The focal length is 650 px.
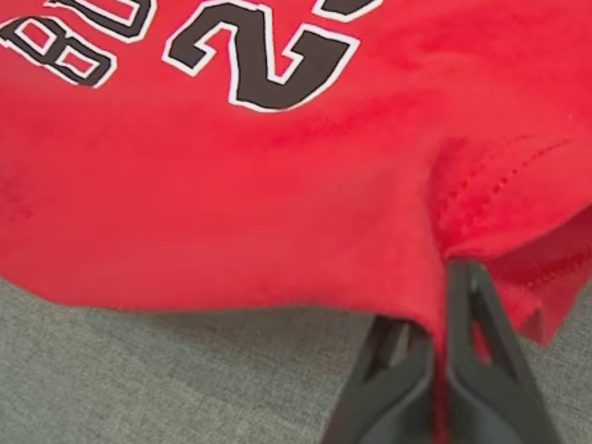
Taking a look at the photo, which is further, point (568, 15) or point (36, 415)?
point (36, 415)

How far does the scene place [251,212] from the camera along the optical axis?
0.691 feet

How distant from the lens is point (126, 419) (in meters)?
0.221

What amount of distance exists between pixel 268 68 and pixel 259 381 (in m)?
0.110

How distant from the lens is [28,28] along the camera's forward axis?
0.297 meters

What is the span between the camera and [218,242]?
20.3 cm

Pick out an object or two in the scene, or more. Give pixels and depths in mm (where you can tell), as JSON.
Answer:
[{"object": "garment", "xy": [202, 153], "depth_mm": 234}, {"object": "red cloth there", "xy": [389, 223]}]

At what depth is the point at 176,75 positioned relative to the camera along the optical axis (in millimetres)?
255

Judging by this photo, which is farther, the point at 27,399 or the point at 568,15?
the point at 27,399

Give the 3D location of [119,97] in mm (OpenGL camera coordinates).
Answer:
(-64, 47, -259)

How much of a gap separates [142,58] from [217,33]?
0.032 meters

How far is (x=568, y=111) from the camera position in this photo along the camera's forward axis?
18.5cm

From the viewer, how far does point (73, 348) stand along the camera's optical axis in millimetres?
238

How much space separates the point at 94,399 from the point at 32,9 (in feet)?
0.569

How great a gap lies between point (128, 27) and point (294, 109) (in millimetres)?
92

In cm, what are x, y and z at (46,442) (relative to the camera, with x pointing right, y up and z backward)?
(-8.2, -7.4, -23.5)

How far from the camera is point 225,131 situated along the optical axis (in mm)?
234
